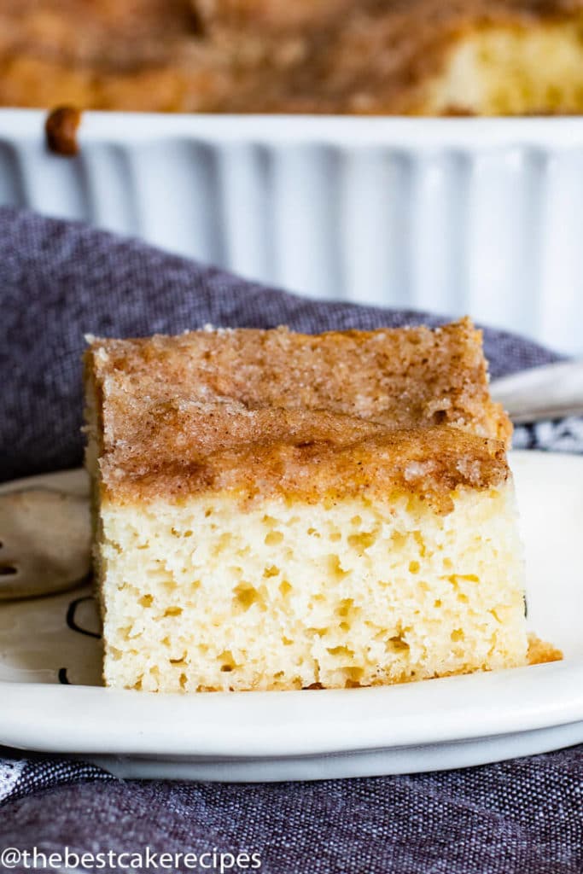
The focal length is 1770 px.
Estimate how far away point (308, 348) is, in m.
0.33
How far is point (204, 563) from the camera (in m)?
0.29
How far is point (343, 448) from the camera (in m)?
0.29
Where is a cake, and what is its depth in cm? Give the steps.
Location: (301, 509)
Opposite edges: (96, 487), (518, 537)
Size in pixels = sqrt((518 - 96)**2 + (537 - 487)**2) = 425 px
Actual size ~ 7.0 cm
Distance = focal length * actual size / size in pixels = 1770 * 7.0 / 425 = 29.2 cm
